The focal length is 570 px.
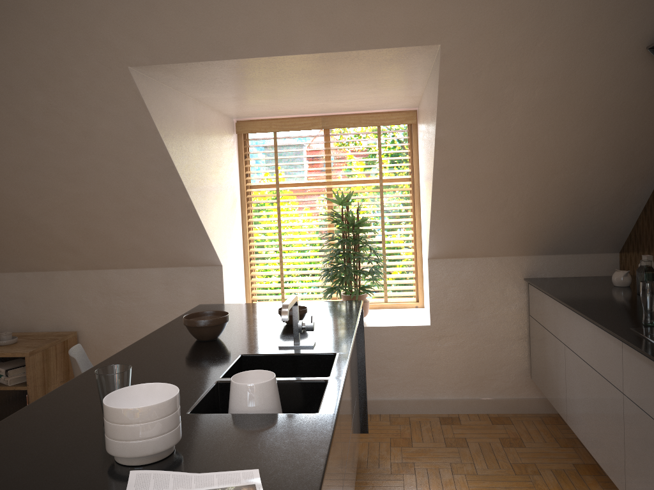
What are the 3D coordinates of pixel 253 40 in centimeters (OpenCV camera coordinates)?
(-33, -81, 253)

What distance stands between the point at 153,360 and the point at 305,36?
1518 millimetres

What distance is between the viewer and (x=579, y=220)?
350 centimetres

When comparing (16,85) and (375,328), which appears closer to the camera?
(16,85)

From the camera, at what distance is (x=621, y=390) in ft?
7.60

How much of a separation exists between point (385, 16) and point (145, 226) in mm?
2128

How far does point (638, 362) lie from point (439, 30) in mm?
1559

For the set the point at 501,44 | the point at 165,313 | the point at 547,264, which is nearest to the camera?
the point at 501,44

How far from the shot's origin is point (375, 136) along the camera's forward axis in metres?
4.57

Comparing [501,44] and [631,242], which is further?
[631,242]

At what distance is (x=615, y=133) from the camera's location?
2904 millimetres

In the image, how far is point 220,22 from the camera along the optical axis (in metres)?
2.46

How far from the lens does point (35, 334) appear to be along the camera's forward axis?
4134 mm

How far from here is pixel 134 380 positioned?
2.00 metres

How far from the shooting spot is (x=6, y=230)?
378cm

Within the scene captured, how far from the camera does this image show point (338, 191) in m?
4.52

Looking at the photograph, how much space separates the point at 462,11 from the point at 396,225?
7.54 feet

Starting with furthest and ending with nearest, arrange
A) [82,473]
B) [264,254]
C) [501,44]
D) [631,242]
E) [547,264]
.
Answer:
1. [264,254]
2. [547,264]
3. [631,242]
4. [501,44]
5. [82,473]

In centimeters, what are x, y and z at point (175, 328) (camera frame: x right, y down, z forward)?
(-75, 54, 281)

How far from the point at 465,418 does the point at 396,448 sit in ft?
2.13

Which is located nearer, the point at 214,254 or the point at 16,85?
the point at 16,85

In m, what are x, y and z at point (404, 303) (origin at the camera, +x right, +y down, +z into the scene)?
(0.62, 0.66, 4.54)

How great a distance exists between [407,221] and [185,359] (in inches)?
101
